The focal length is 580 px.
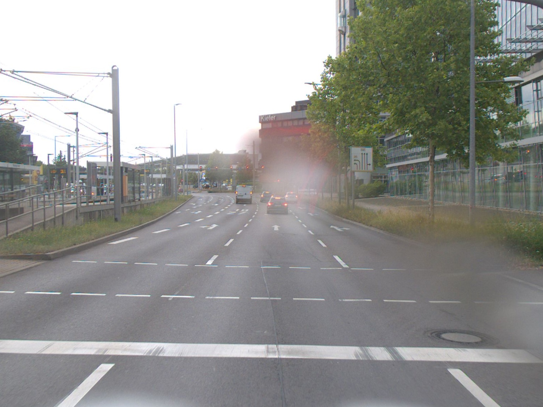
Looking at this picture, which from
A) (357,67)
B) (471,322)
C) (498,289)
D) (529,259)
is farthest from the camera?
(357,67)

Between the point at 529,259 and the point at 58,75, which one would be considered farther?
the point at 58,75

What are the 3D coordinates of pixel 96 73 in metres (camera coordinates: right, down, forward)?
(-8.47, -6.01, 27.98)

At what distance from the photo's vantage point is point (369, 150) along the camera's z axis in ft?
141

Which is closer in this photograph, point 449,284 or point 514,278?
point 449,284

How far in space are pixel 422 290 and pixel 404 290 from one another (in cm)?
30

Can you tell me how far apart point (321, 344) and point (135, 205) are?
3953cm

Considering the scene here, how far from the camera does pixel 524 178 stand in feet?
121

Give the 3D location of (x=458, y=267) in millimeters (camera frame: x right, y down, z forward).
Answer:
(4434, 1449, 13837)

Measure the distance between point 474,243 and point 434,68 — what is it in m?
7.80

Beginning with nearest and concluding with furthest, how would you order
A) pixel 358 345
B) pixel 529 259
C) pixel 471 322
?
pixel 358 345, pixel 471 322, pixel 529 259

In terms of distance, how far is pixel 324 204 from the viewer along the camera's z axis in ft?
203

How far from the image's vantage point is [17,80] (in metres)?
27.6

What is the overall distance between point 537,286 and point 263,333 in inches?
250

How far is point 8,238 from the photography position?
14.6 meters

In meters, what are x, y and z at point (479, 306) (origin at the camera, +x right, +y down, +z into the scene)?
(3.12, 1.47, 8.78)

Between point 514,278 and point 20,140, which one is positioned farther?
point 20,140

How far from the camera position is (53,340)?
6162mm

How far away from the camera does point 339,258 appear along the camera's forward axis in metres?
15.4

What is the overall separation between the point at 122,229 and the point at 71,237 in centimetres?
600

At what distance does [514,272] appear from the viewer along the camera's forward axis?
12.7 meters

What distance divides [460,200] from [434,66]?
31.4 meters

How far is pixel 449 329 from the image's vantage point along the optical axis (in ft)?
23.6
